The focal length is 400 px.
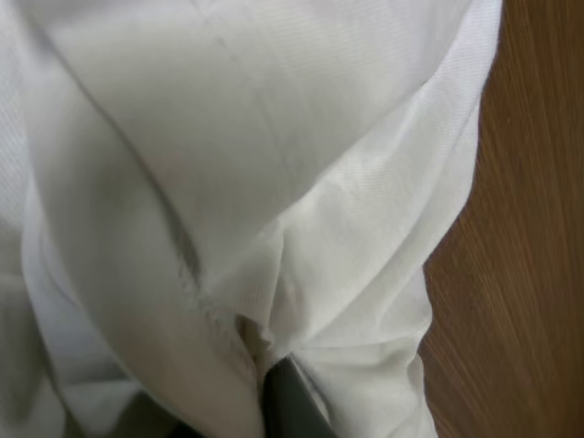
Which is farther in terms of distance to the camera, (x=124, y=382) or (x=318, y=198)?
(x=318, y=198)

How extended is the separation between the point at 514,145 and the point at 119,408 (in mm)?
184

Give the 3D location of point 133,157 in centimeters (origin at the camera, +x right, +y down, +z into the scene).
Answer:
(-3.2, -1.2, 7.7)

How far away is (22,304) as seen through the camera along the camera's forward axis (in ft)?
0.227

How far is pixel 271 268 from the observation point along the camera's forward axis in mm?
107

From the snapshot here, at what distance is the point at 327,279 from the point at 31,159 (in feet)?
0.276

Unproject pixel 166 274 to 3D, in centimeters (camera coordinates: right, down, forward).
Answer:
(-2.8, 1.2, 8.6)

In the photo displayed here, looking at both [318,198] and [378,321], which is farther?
[378,321]

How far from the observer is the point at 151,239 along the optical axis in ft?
0.271

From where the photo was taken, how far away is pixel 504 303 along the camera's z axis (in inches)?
8.33

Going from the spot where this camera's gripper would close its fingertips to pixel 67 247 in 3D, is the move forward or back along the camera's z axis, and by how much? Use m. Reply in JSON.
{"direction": "back", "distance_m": 0.023}

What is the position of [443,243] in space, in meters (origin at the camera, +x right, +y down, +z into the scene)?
(0.059, 0.010, 0.159)

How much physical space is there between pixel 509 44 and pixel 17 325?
7.41 inches

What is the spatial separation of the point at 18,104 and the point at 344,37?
80mm

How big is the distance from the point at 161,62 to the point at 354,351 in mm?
109

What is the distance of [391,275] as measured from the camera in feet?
0.463

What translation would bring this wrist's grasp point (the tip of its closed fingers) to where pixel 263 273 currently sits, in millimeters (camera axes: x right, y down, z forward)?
(2, -20, 10)

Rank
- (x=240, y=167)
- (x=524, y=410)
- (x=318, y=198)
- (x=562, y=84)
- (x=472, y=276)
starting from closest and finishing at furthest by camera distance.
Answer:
(x=240, y=167), (x=318, y=198), (x=472, y=276), (x=562, y=84), (x=524, y=410)

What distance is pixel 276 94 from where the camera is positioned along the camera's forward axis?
98mm

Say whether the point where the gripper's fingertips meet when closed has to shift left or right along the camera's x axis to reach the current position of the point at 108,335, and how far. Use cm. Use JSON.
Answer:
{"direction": "left", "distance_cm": 2.9}

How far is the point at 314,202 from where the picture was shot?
0.374ft

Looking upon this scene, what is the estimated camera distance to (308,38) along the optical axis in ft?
0.329

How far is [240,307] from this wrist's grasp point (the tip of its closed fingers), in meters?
0.014

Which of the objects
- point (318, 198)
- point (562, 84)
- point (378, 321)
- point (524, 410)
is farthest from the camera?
point (524, 410)

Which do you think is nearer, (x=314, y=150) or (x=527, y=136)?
(x=314, y=150)

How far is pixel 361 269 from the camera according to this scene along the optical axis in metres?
0.129

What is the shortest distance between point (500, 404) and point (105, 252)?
25.0 cm
